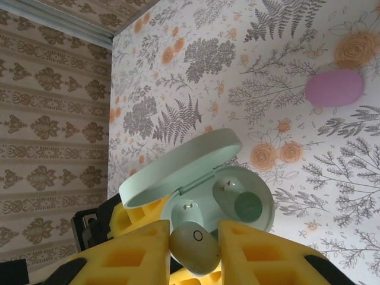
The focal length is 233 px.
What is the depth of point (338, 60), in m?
0.284
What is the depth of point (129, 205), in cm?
10.3
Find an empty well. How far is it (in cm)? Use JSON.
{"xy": [189, 209], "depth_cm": 11.6}
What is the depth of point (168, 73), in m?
0.522
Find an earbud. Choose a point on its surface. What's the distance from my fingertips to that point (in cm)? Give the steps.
Where the fingertips would meet: pixel (194, 230), depth: about 9.3 cm
Earbud: pixel (195, 243), depth: about 8.5 cm
Ahead = object depth - fingertip depth = 8.5 - 9.3 = -0.8 cm
Right of the fingertips: about 0.0 cm
Down from the fingertips: about 0.2 cm
Straight-line distance = sqrt(ahead^2 + right^2 + down^2) = sqrt((-0.8)^2 + 0.0^2 + 0.2^2) = 0.8 cm
